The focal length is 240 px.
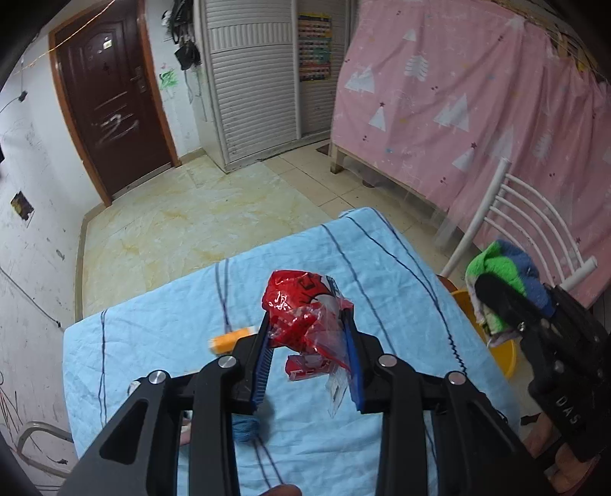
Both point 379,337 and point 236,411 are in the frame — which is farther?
point 379,337

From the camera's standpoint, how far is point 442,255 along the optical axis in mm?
1266

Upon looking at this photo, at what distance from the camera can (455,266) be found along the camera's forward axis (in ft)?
2.114

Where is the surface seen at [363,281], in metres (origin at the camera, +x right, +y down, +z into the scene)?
(0.071, 0.027, 0.288)

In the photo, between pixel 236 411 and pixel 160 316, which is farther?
pixel 160 316

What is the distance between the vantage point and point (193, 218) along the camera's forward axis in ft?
4.859

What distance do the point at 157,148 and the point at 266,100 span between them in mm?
1155

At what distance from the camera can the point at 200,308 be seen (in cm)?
26.4

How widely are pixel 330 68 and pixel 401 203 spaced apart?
4.903ft

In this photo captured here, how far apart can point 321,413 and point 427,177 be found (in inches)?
51.26

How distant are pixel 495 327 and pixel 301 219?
4.556 ft

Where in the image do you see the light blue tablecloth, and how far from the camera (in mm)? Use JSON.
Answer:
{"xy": [160, 343], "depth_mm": 233}

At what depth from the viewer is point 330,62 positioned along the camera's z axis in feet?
5.178

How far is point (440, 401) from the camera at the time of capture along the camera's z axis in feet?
0.197

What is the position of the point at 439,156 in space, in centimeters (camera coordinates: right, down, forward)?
(71.0, -55.5, 102.2)

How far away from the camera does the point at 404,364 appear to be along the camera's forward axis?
74 millimetres

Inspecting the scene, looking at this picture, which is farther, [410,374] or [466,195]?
[466,195]

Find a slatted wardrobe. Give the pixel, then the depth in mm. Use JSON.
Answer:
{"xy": [252, 76], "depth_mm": 1313}

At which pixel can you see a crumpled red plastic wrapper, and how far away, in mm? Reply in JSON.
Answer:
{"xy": [306, 321], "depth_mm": 94}

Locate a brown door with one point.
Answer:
[111, 107]

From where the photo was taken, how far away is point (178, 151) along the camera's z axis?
1.897m
